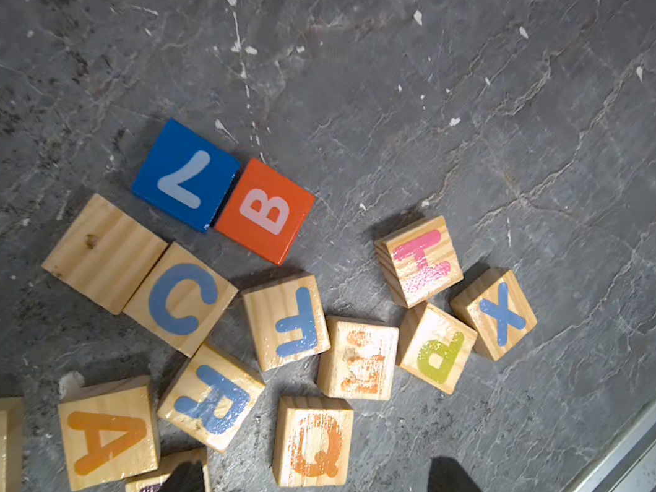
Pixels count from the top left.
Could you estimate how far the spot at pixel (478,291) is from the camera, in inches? 7.7 in.
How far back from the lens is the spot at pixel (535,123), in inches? 8.5 in.
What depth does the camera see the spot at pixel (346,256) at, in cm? 18.6 cm from the camera.
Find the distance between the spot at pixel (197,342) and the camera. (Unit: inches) Looks like 6.0 in.
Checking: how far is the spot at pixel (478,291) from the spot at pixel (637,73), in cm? approx 15.5 cm
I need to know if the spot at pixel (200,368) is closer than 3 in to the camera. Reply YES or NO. NO
